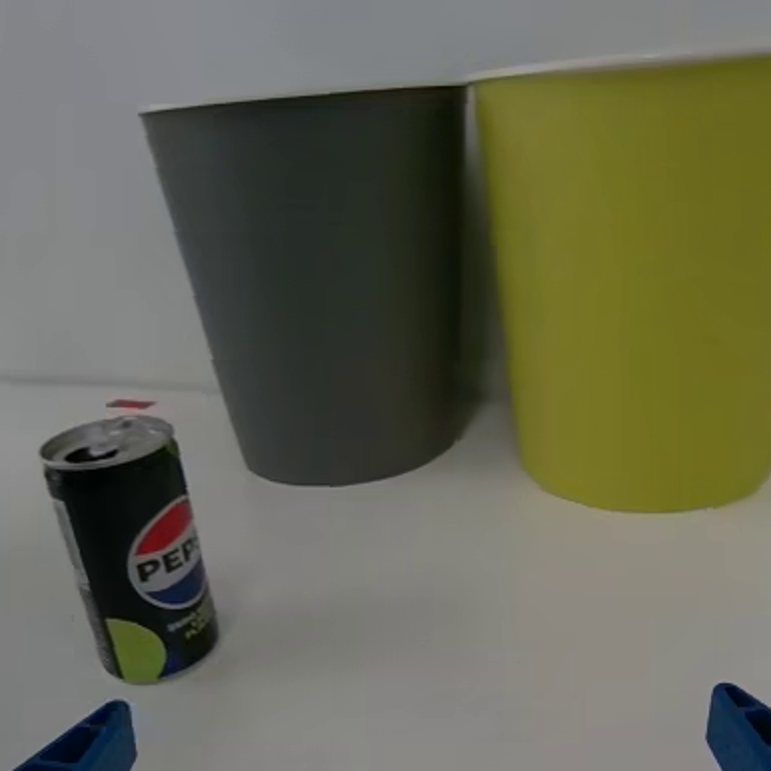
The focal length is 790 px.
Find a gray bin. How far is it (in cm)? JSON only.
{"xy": [324, 276], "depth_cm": 44.0}
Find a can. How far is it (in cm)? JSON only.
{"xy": [124, 512], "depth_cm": 29.9}
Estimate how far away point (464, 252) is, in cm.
54.5
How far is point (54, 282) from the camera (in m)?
0.72
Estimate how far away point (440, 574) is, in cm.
39.7
